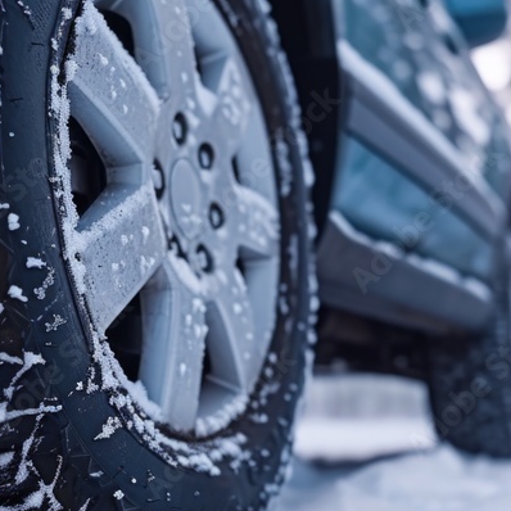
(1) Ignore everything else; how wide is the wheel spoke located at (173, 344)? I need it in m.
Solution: 0.061
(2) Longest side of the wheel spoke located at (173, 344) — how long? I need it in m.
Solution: 0.166
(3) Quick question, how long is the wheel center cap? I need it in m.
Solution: 0.082
